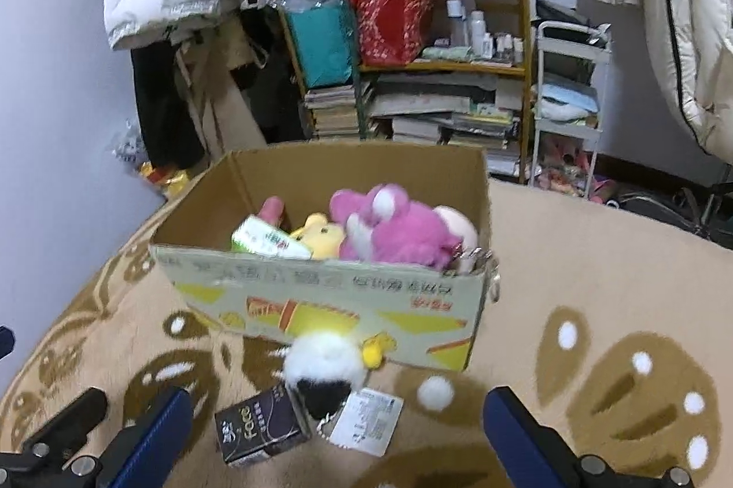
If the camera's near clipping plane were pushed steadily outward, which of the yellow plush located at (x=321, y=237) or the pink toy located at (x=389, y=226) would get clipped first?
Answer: the pink toy
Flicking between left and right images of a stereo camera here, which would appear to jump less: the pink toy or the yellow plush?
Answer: the yellow plush
